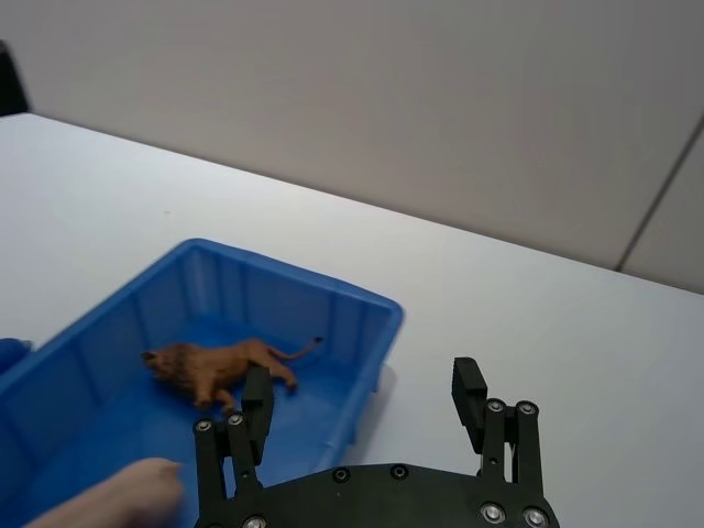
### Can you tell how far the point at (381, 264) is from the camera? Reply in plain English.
The camera is 459 millimetres from the point at (381, 264).

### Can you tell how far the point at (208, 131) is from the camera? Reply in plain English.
The camera is 604 millimetres from the point at (208, 131).

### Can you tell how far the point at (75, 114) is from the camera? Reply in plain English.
The camera is 677 millimetres from the point at (75, 114).

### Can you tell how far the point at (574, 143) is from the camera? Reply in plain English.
The camera is 440 millimetres from the point at (574, 143).

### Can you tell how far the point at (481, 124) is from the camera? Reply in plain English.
The camera is 465 millimetres from the point at (481, 124).

